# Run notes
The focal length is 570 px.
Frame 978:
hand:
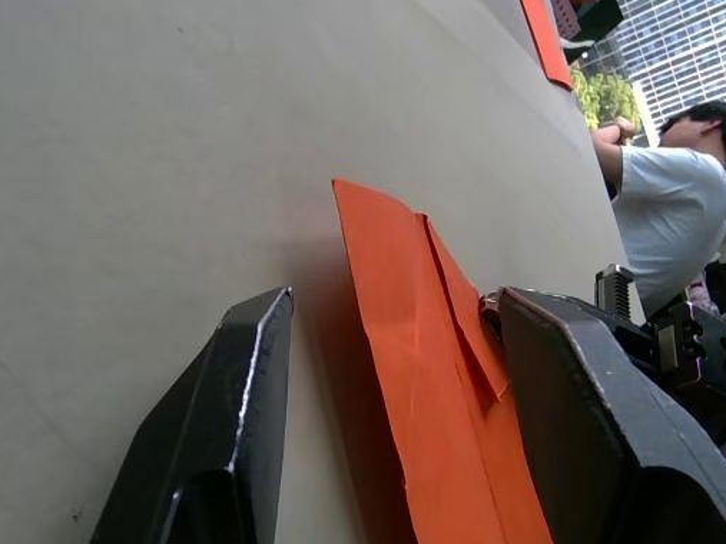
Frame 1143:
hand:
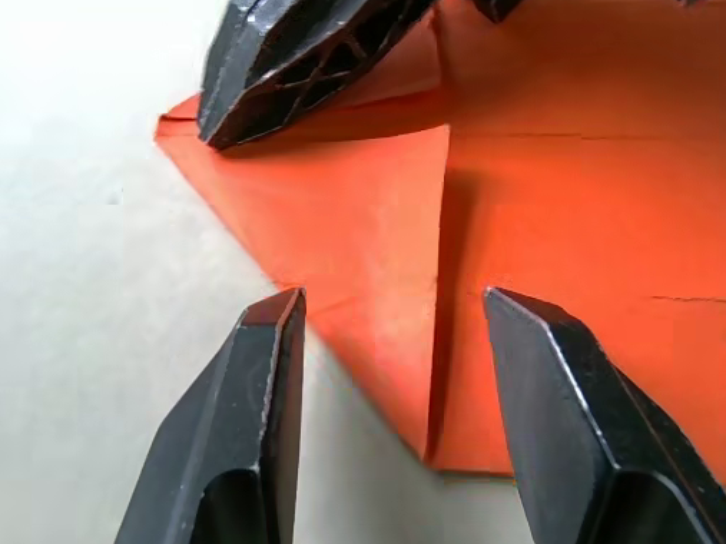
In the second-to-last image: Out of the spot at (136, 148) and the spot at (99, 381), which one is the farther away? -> spot at (136, 148)
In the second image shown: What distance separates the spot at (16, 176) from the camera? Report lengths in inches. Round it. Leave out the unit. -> 5
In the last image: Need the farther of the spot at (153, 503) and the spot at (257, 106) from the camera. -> spot at (257, 106)
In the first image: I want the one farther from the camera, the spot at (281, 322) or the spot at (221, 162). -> spot at (221, 162)
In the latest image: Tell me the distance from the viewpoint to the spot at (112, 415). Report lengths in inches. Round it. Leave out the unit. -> 4
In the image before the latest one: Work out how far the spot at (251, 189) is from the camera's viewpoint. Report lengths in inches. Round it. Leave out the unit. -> 5
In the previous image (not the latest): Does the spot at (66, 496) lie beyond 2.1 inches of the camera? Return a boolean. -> True
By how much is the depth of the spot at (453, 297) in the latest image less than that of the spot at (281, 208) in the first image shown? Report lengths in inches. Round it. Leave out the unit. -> 1
